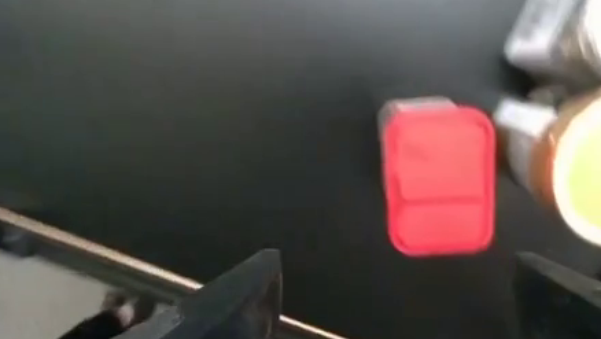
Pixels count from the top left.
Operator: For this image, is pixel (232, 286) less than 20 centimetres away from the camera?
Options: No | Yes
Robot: Yes
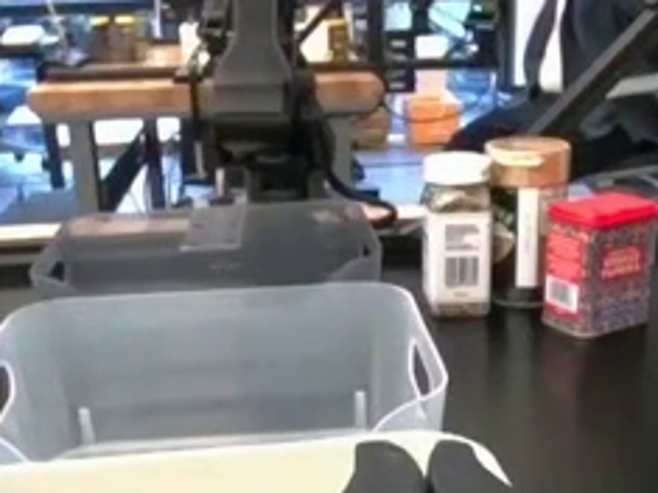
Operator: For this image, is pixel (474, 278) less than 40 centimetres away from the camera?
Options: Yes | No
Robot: No
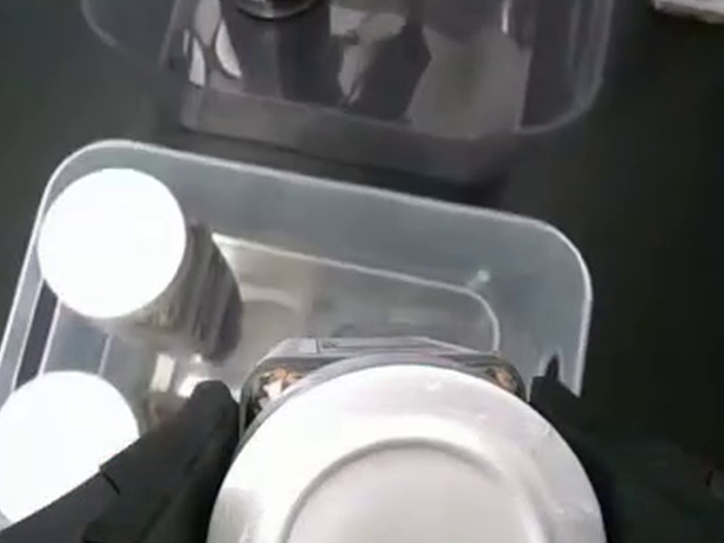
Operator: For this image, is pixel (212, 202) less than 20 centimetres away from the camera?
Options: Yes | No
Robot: No
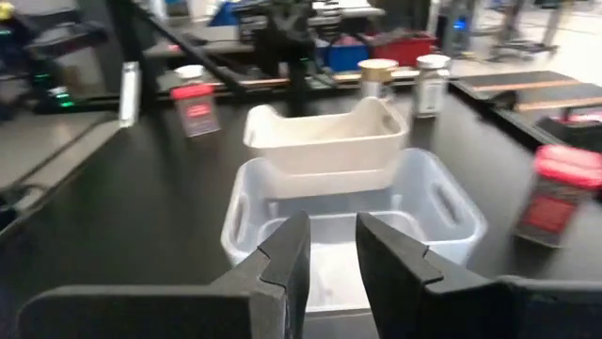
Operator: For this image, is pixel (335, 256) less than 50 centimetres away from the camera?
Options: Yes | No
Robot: Yes
